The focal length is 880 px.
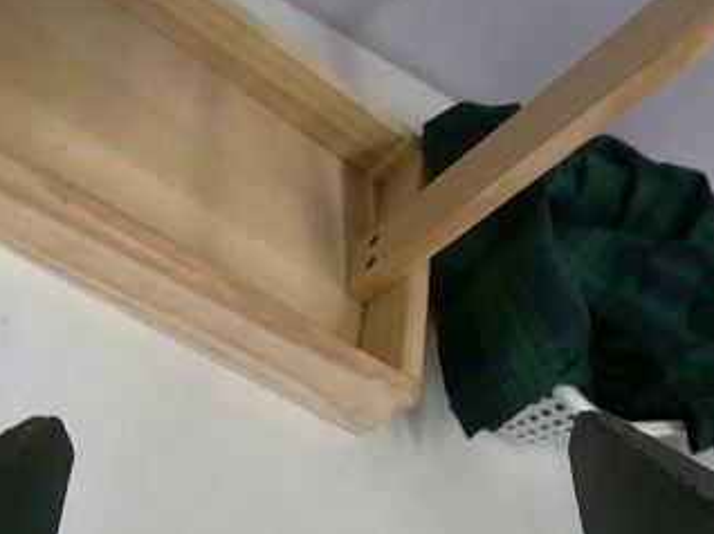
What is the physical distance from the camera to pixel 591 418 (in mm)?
138

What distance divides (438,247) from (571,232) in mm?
192

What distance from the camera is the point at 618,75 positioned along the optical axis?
46.0 centimetres

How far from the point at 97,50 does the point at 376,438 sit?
302 mm

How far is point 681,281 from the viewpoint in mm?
690

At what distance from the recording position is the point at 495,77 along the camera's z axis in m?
0.850

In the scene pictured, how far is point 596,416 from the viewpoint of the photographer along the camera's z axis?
13.6 cm

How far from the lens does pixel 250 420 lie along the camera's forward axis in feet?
1.606

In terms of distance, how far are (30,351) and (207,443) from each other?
0.105 metres

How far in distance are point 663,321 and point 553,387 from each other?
15.6 centimetres

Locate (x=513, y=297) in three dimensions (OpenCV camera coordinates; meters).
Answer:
(0.095, 0.019, 0.542)

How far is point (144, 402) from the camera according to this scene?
45.0cm

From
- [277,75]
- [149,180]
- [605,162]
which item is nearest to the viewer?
[149,180]

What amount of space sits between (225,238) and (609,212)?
389 mm

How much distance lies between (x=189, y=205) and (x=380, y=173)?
0.608 ft

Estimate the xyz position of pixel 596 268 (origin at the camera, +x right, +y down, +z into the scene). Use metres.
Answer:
(0.182, 0.001, 0.674)

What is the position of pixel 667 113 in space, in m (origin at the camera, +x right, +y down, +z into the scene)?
(0.315, -0.156, 0.907)

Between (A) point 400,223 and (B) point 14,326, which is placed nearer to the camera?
(B) point 14,326

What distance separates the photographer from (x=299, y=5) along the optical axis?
0.767 meters

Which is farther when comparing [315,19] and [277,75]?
[315,19]

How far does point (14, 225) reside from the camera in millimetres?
433

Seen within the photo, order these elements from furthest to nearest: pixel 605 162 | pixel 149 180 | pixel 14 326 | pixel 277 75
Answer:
1. pixel 605 162
2. pixel 277 75
3. pixel 149 180
4. pixel 14 326

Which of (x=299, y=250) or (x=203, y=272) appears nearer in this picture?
(x=203, y=272)
